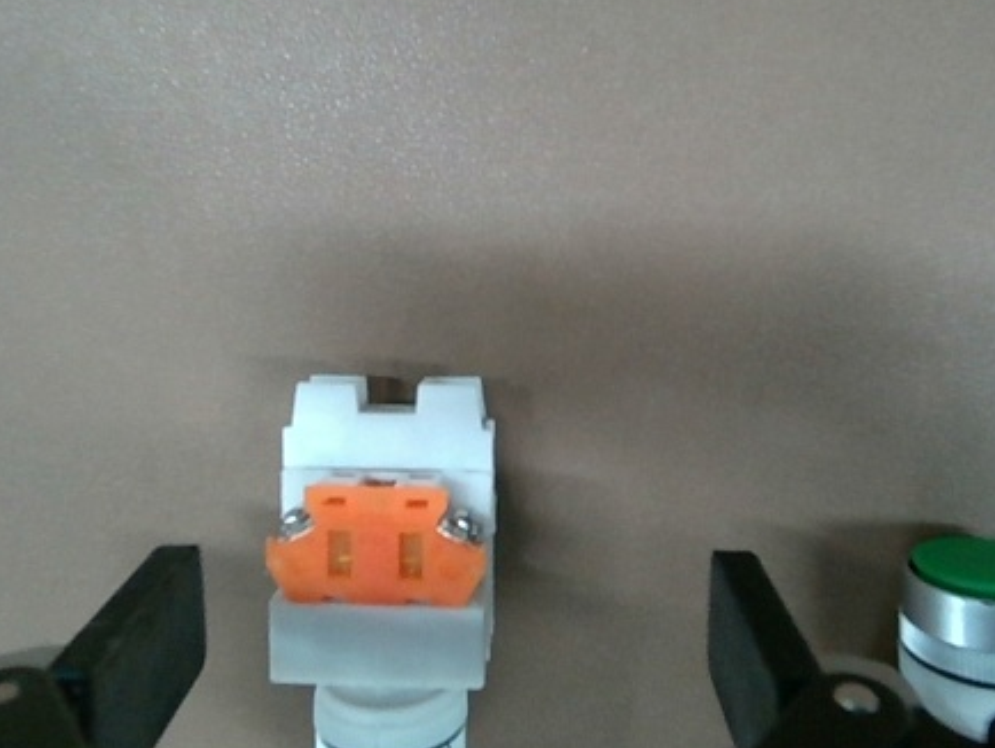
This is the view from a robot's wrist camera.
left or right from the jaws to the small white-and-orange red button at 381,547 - Left
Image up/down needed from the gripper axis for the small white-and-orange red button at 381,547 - Up
